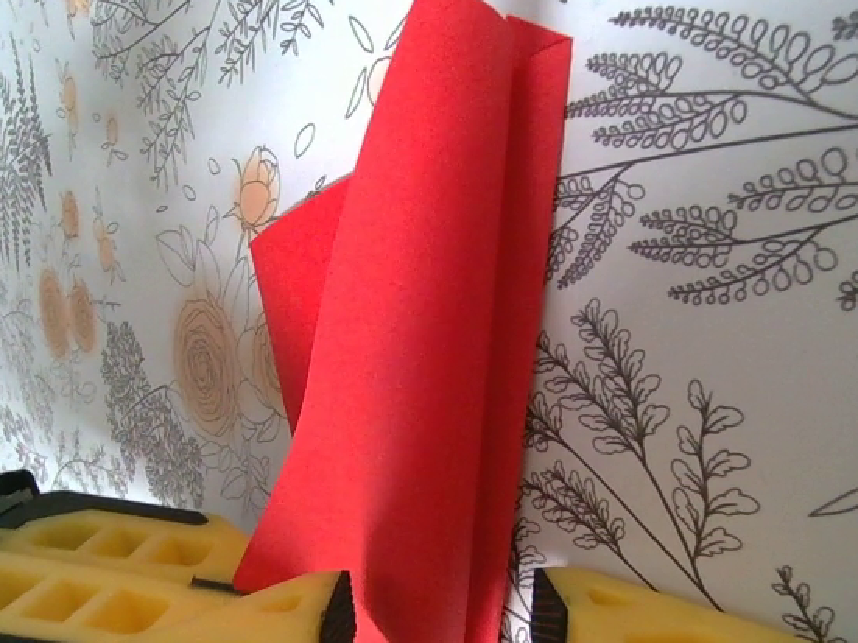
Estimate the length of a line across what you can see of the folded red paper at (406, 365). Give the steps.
True span ≈ 3.3 cm
Edge pixels: (312, 353), (531, 382)
Span in pixels = √((531 − 312)² + (382 − 353)²) = 221 px
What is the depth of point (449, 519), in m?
0.087
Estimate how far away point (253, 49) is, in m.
0.133
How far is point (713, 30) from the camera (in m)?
0.069
